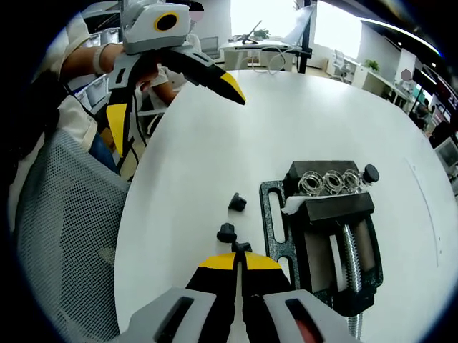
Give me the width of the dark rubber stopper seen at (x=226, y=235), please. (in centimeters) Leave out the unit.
1.6
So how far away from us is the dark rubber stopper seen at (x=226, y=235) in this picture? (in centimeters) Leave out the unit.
13.0
